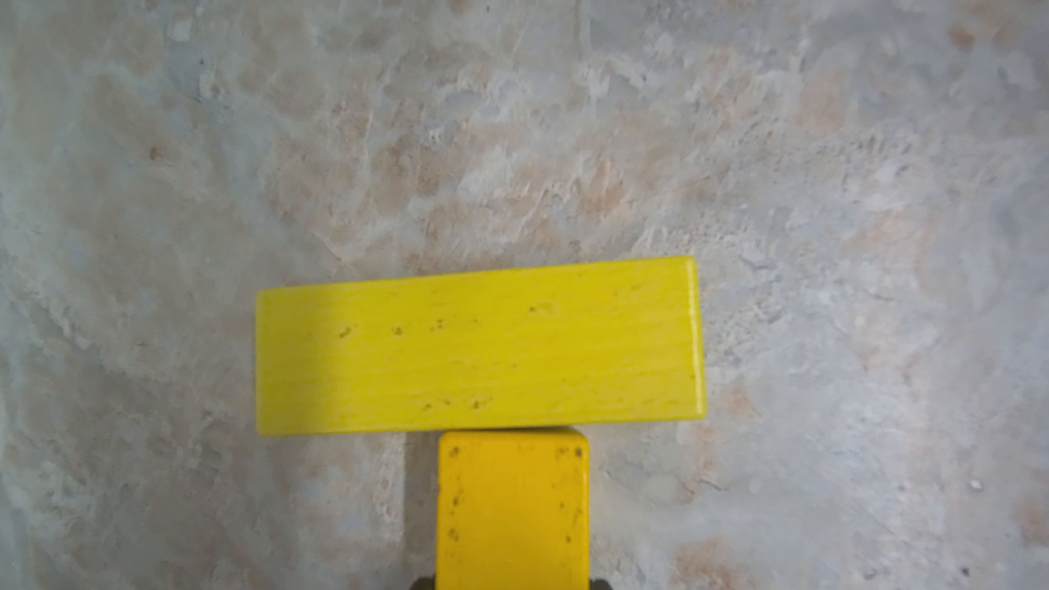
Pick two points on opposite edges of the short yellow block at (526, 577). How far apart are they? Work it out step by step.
True size: about 2.7 cm
Edges: (435, 577), (589, 577)
Size in pixels = 589 - 435 = 154 px
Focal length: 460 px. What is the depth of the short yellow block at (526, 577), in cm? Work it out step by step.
Depth = focal length * true size / size in pixels = 460 * 2.7 / 154 = 8.1 cm
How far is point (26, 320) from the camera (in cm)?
11.0
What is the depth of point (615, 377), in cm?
8.3
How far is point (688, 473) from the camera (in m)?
0.092
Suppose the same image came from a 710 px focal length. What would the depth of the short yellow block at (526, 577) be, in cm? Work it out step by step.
Depth = focal length * true size / size in pixels = 710 * 2.7 / 154 = 12.4 cm
